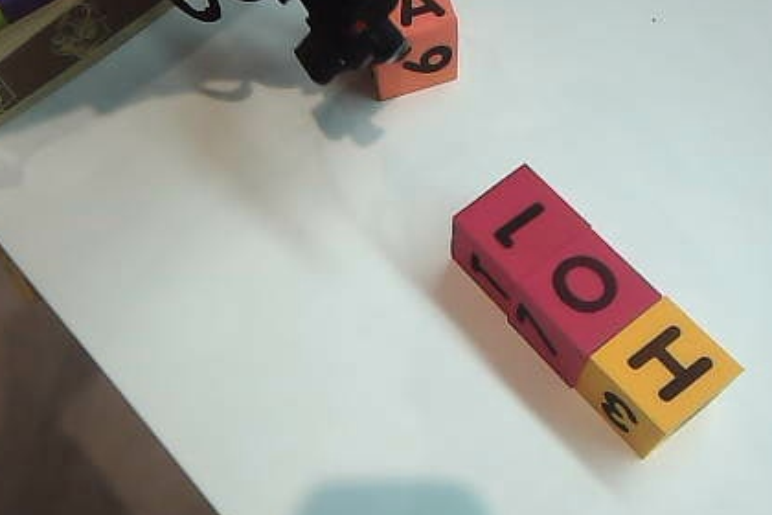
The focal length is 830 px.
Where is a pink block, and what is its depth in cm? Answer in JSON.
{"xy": [583, 295], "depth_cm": 39.2}
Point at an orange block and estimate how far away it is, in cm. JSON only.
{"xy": [427, 19], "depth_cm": 48.3}
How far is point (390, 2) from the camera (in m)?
0.411
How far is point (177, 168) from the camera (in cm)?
51.9
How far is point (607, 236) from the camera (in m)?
0.476
